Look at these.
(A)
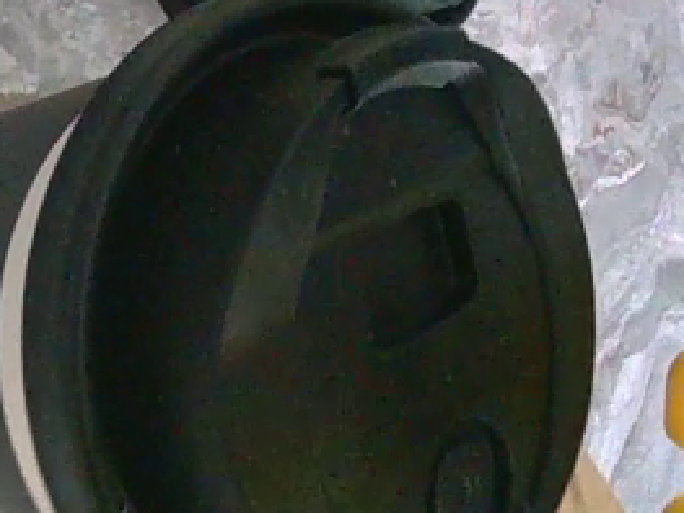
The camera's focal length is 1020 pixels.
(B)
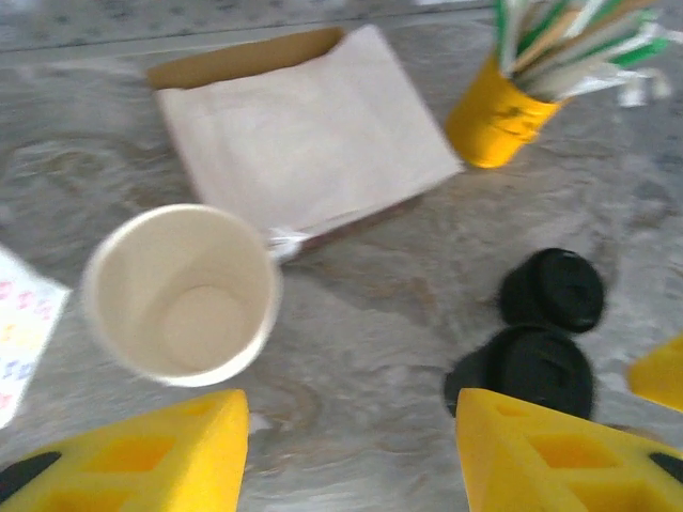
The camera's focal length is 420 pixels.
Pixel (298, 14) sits 54 centimetres from the camera.
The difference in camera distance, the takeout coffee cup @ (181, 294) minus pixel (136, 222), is 9 centimetres.
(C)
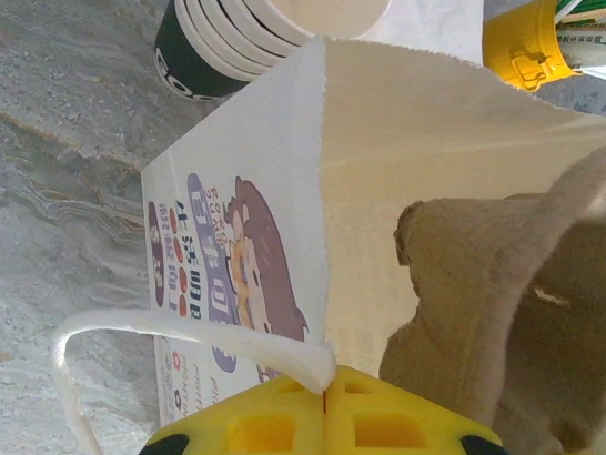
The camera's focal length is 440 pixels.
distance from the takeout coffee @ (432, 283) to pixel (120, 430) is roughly 29 centimetres
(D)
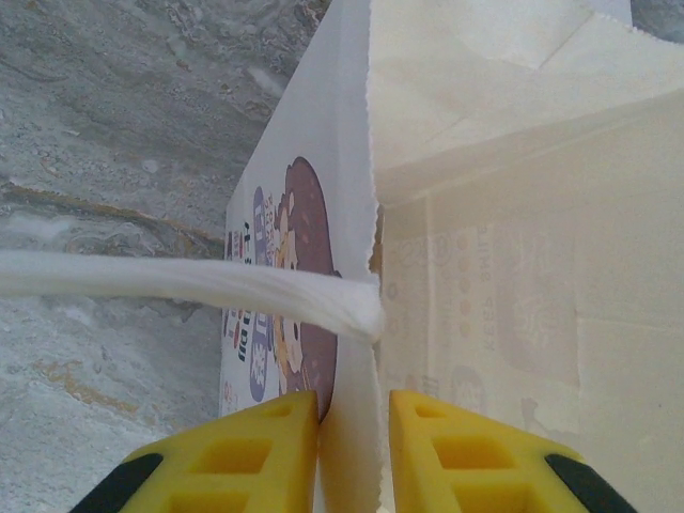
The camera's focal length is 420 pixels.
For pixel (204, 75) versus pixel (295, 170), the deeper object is pixel (204, 75).
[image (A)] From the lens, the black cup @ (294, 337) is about 11 centimetres away.
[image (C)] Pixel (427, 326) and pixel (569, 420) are 7 centimetres apart.
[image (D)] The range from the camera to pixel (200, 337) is 31 centimetres.
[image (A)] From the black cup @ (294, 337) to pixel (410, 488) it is 3 centimetres.
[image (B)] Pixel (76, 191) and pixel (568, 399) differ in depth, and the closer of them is pixel (568, 399).
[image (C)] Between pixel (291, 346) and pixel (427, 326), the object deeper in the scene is pixel (427, 326).
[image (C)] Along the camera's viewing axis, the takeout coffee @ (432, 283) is 11 centimetres out.
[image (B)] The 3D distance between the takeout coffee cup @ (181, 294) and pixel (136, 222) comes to 10 centimetres.
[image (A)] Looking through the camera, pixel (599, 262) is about 42 centimetres away.
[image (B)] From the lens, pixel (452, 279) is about 44 centimetres away.
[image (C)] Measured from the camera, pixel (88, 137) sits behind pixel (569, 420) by 16 centimetres.
